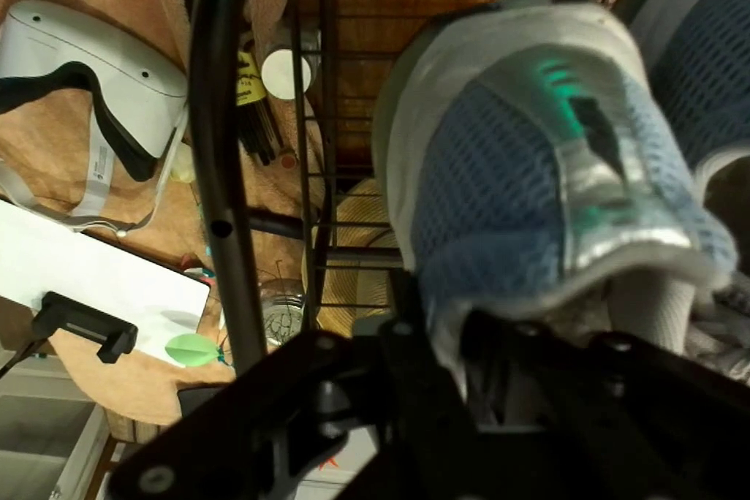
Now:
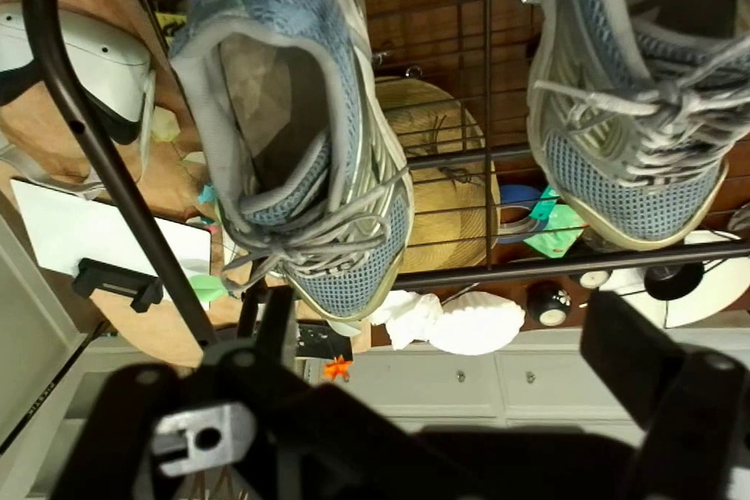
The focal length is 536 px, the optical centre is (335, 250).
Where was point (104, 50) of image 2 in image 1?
[144, 74]
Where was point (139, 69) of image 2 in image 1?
[177, 101]
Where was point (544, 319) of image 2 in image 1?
hidden
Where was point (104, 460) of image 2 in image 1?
on the gripper
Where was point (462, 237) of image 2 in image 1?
hidden
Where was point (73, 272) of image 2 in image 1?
[33, 305]
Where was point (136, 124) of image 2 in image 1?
[158, 160]
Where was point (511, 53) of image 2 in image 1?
hidden
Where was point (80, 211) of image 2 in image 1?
[59, 241]
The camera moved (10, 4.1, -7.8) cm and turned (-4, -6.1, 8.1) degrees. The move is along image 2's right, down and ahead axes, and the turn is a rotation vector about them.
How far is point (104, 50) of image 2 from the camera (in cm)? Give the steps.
Same point in image 1: (144, 74)
Lens distortion: small
With the camera's turn undone = (144, 74) rotated by (4, 6.1, -8.1) degrees = (177, 63)
Parallax in x = 177 - 104 = 73 px
Pixels from centre = 177 - 335 = -158 px
Depth = (focal length * move right - pixels from centre * move ahead) / parallax = (536 * 10 - (-158) * (-7.8)) / 73 = (5360 - 1232.4) / 73 = 4127.6 / 73 = 56.5 cm
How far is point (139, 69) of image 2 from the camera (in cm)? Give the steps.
Same point in image 1: (177, 101)
Lens distortion: small
With the camera's turn undone = (177, 101) rotated by (4, 6.1, -8.1) degrees = (213, 84)
Parallax in x = 213 - 139 = 74 px
Pixels from centre = 213 - 335 = -122 px
Depth = (focal length * move right - pixels from centre * move ahead) / parallax = (536 * 10 - (-122) * (-7.8)) / 74 = (5360 - 951.6) / 74 = 4408.4 / 74 = 59.6 cm
